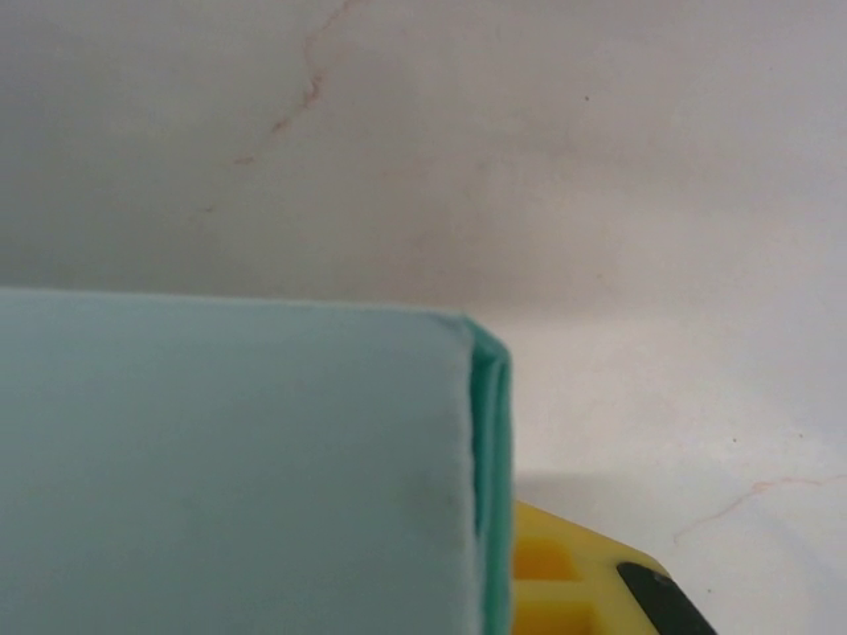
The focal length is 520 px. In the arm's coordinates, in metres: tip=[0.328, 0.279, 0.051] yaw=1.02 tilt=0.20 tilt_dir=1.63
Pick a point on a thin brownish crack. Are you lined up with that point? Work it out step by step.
Thin brownish crack: at (762, 486)
Going straight down, the gripper lands at: (404, 406)
Offset right in the image ≈ 0.107 m
Offset up in the image ≈ -0.037 m
Image right, in the arm's axes = (cos(yaw), sin(yaw)) = (cos(1.02), sin(1.02)) = (0.523, 0.852)
Image up, in the arm's axes = (-sin(yaw), cos(yaw)) = (-0.852, 0.523)
Move = offset right × image right + offset up × image up = 0.107 × (0.523, 0.852) + (-0.037) × (-0.852, 0.523) = (0.087, 0.072) m
New position = tip + move = (0.328, 0.279) + (0.087, 0.072) = (0.415, 0.351) m
Distance to move = √(0.087² + 0.072²) = 0.113 m
Lined up (within 0.02 m)? 0.113 ≥ 0.02, so no
